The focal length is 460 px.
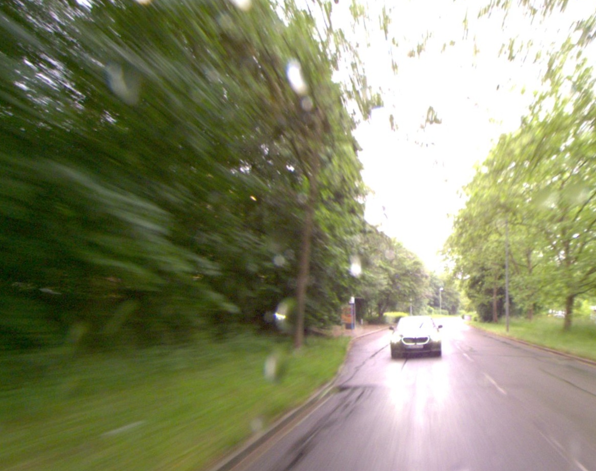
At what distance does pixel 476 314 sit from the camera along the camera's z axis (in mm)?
67097

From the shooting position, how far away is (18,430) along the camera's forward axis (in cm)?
602

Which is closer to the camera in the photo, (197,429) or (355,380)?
(197,429)

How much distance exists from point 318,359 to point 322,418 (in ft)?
21.7

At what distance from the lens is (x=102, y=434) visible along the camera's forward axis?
19.1 ft

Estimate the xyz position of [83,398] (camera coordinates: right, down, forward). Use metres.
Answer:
(-2.95, 2.39, 7.45)

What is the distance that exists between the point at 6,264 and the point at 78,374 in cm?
248

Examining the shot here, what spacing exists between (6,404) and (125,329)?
5019 millimetres

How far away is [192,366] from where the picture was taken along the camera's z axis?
10.6 m

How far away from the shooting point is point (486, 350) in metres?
17.1

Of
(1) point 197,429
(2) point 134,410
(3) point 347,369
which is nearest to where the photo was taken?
(1) point 197,429

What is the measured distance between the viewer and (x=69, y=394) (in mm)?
7319

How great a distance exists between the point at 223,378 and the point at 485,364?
7696mm

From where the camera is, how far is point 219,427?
601 cm

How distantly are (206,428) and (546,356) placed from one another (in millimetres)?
13649

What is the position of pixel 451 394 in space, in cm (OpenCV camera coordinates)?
(303, 311, 850)

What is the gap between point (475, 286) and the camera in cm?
5438

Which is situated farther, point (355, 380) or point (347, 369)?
point (347, 369)

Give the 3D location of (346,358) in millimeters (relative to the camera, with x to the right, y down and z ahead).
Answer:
(1771, 4295, 16182)

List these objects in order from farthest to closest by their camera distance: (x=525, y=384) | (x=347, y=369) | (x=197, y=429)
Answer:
(x=347, y=369), (x=525, y=384), (x=197, y=429)

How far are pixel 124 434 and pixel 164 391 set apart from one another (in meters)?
2.65

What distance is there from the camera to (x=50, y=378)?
797 centimetres

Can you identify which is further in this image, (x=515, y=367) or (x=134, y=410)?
(x=515, y=367)
